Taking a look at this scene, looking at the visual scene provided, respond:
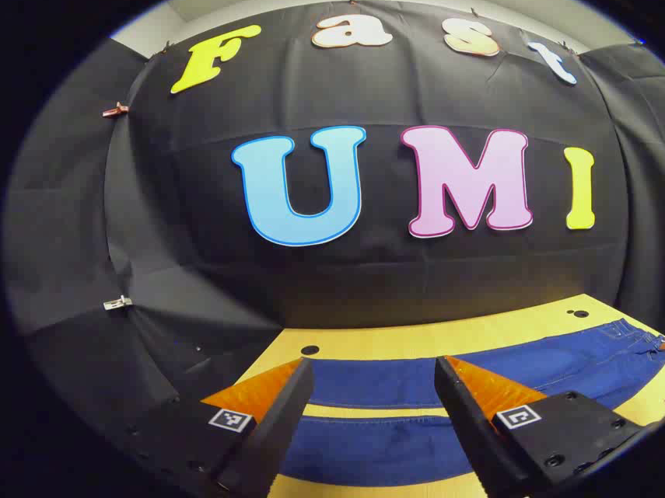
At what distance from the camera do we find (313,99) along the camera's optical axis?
0.501 m

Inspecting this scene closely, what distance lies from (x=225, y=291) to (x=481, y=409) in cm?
74.3

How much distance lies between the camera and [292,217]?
58.3 centimetres

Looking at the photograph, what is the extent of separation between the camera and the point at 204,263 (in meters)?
0.675

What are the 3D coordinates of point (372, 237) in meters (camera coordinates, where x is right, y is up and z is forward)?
(0.094, 0.032, 0.587)

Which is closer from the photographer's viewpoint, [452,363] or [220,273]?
[452,363]

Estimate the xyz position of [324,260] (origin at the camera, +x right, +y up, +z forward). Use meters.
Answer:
(-0.020, -0.033, 0.624)

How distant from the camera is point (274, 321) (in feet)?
2.360

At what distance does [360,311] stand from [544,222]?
0.598 meters

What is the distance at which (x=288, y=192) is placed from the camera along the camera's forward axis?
57.1cm

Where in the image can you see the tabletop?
(419, 340)

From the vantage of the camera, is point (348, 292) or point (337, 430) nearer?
point (337, 430)

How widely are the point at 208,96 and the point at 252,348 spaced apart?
2.990 ft

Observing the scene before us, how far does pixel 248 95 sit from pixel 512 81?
28.09 inches

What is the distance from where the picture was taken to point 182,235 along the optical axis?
25.78 inches

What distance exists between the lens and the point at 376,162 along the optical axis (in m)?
0.526

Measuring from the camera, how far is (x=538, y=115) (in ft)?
1.313
